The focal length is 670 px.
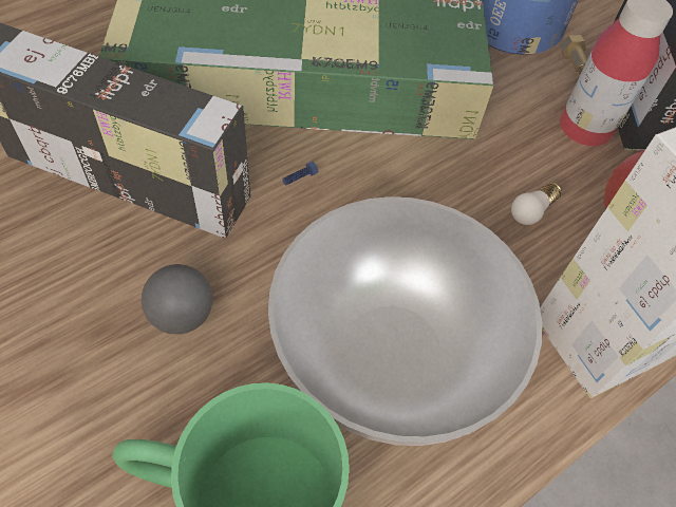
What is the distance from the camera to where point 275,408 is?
345mm

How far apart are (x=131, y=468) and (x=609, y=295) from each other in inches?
10.47

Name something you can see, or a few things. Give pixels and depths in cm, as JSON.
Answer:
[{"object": "bolt", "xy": [301, 173], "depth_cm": 48.8}, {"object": "bottle", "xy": [615, 72], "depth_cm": 46.9}, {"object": "box", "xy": [123, 131], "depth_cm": 40.4}, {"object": "mug", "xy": [248, 453], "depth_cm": 38.1}]

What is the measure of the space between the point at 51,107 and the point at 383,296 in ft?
0.784

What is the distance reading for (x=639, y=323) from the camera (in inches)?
13.70

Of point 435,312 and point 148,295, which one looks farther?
point 435,312

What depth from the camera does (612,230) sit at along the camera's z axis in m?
0.343

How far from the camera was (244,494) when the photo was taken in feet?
1.210

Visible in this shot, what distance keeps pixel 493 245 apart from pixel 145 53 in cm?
27.5

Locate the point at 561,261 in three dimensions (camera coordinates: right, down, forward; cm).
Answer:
(15.6, 0.6, 46.9)

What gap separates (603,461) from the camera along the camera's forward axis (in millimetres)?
1098

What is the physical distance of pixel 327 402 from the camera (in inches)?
14.87

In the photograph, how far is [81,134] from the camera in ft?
1.395

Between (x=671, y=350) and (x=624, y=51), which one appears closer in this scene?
(x=671, y=350)

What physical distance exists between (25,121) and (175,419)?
218 millimetres

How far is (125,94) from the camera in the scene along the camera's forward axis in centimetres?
40.3

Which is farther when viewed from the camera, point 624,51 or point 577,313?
point 624,51

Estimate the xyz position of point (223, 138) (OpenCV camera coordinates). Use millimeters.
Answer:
(-67, -67, 393)
